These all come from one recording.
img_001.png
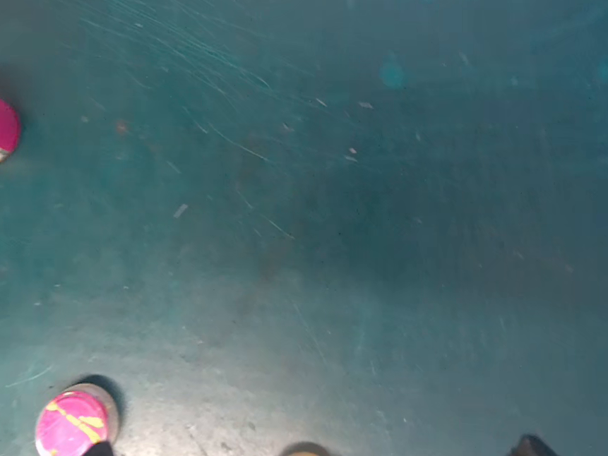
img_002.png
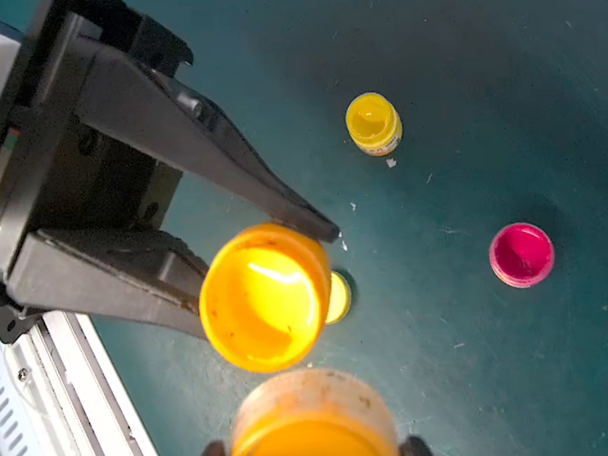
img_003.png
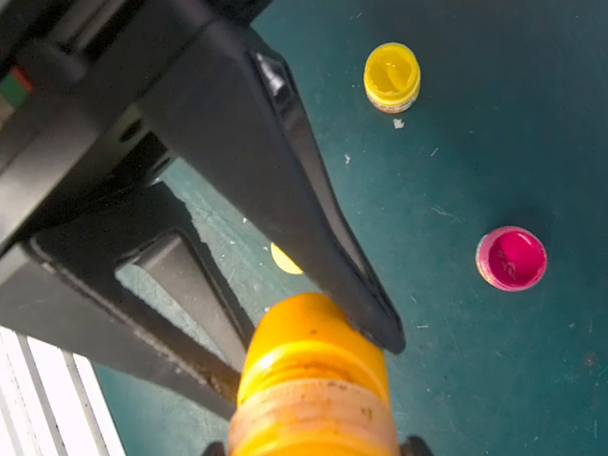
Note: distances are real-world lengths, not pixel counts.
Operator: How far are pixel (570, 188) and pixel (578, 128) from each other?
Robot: 3.3 cm
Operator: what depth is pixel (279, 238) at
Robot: 10.2 cm
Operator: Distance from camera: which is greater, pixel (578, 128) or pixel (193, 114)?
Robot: Pixel (578, 128)
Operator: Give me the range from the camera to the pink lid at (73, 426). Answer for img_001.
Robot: 22.3 cm
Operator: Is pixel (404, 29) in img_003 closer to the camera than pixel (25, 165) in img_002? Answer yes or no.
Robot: No
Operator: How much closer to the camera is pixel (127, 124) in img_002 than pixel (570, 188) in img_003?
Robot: 14.0 cm
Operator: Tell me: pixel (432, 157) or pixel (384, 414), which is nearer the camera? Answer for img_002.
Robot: Pixel (384, 414)
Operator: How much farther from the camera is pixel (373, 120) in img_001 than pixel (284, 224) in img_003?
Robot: 14.4 cm
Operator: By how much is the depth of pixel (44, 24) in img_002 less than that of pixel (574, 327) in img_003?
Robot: 13.4 cm
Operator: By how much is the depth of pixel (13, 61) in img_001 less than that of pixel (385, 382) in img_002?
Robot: 5.9 cm
